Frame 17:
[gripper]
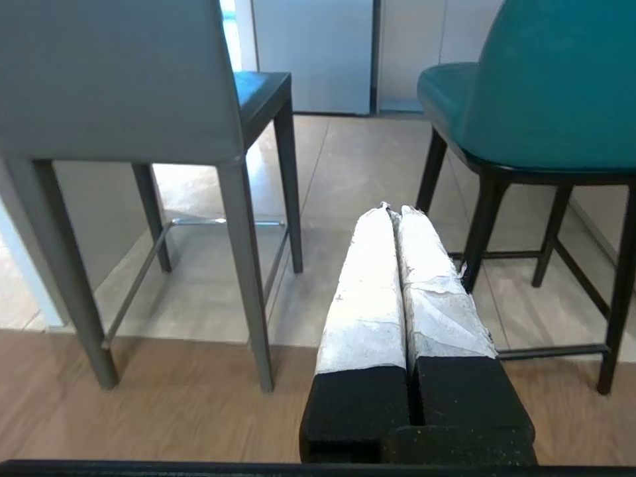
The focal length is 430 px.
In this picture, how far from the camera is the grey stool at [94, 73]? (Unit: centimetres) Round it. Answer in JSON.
{"estimate_cm": 60}
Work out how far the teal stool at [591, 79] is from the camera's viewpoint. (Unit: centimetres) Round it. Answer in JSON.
{"estimate_cm": 50}
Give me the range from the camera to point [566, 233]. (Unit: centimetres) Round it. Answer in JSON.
{"estimate_cm": 143}
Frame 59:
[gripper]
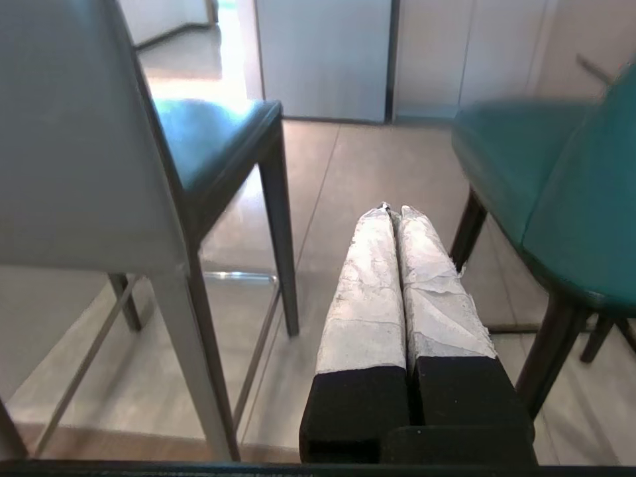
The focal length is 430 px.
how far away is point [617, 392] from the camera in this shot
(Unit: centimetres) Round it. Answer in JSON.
{"estimate_cm": 89}
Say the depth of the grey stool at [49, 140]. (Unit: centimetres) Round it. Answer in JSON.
{"estimate_cm": 35}
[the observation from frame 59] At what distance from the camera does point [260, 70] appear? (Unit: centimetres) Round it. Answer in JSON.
{"estimate_cm": 216}
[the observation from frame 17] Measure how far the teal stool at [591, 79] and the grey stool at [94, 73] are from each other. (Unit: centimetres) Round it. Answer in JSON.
{"estimate_cm": 65}
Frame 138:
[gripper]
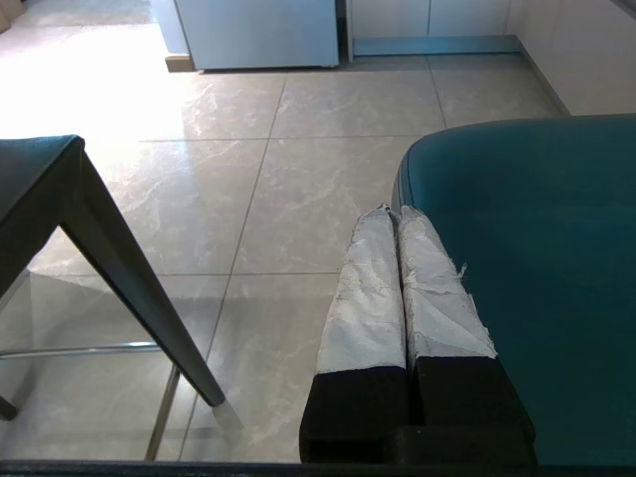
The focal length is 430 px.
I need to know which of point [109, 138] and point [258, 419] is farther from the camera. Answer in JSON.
{"estimate": "point [109, 138]"}
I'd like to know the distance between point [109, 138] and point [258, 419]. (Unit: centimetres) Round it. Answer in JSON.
{"estimate_cm": 121}
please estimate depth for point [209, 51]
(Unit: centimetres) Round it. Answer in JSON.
{"estimate_cm": 183}
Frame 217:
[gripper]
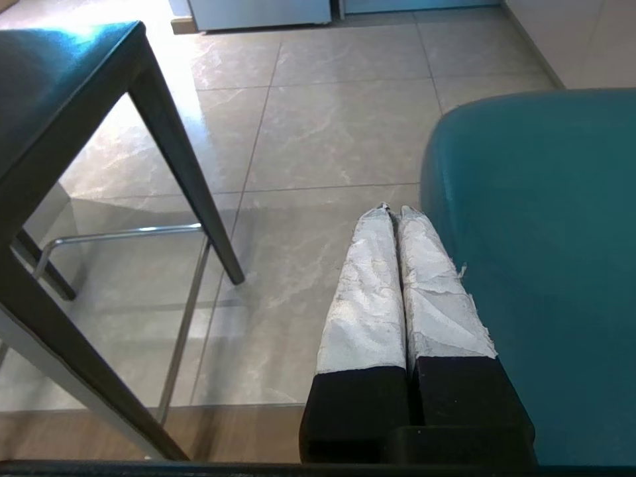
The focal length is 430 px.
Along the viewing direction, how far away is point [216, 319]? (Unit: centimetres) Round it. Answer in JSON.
{"estimate_cm": 95}
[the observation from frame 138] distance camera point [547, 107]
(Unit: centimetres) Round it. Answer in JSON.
{"estimate_cm": 149}
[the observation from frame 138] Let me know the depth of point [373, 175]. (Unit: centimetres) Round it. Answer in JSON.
{"estimate_cm": 130}
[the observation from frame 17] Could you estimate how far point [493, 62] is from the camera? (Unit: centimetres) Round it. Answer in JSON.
{"estimate_cm": 54}
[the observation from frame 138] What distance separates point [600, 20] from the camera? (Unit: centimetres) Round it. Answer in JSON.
{"estimate_cm": 109}
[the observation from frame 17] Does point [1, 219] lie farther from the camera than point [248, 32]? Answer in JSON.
{"estimate": false}
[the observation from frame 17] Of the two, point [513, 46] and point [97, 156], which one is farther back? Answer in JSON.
{"estimate": "point [97, 156]"}
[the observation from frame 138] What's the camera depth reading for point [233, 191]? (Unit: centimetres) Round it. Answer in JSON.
{"estimate_cm": 130}
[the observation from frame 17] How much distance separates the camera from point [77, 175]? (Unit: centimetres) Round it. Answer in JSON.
{"estimate_cm": 116}
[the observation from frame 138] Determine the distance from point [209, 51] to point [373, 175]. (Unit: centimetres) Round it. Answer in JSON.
{"estimate_cm": 101}
